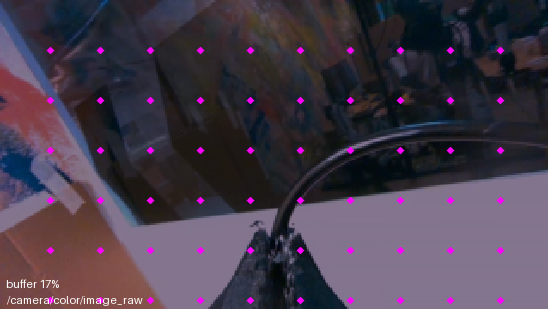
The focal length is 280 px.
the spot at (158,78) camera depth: 760 mm.
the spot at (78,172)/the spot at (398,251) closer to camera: The spot at (398,251).
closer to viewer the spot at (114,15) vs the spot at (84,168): The spot at (114,15).
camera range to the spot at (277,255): 81 mm.
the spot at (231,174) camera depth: 763 mm.
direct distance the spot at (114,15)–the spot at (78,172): 509 mm.
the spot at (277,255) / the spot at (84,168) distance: 1051 mm.
